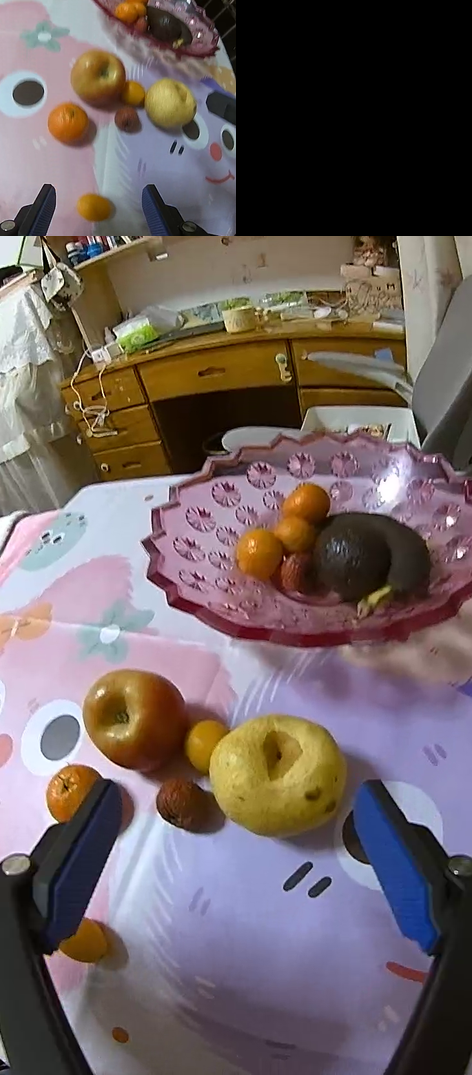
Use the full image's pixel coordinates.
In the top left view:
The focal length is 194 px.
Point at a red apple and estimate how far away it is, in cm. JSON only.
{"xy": [97, 78], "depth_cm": 20.2}
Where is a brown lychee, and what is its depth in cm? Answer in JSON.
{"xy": [127, 119], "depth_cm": 22.5}
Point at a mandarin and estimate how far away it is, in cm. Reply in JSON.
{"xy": [67, 122], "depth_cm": 19.4}
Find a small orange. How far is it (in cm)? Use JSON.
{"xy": [94, 206], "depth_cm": 18.8}
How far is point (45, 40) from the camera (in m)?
0.257
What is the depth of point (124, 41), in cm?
29.5
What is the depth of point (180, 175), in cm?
25.1
